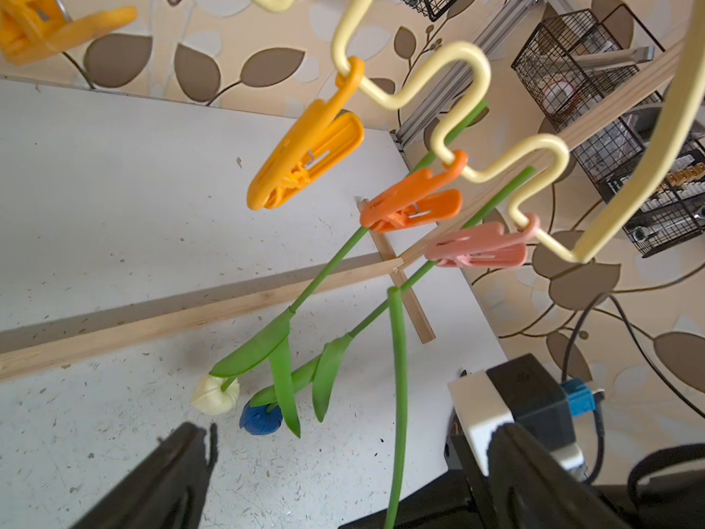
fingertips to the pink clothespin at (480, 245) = 10.9 centimetres
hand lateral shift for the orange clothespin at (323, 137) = 1.1 centimetres left
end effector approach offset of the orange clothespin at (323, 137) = 7.8 centimetres
